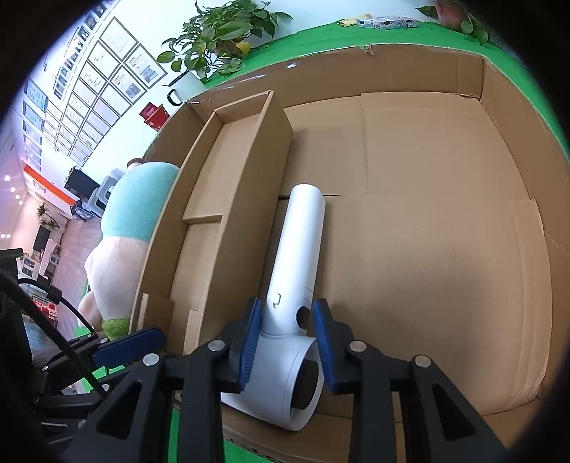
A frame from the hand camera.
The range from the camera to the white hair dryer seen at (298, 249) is 0.139 m.
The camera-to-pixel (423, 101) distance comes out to 0.193 m.
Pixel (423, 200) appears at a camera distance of 0.154 m.
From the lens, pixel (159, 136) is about 0.263 m away.
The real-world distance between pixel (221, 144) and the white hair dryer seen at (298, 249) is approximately 0.165 m.
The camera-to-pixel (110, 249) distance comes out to 0.155 m.
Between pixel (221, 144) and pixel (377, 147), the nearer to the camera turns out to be pixel (377, 147).
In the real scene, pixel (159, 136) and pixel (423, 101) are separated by 0.375 m, point to point.
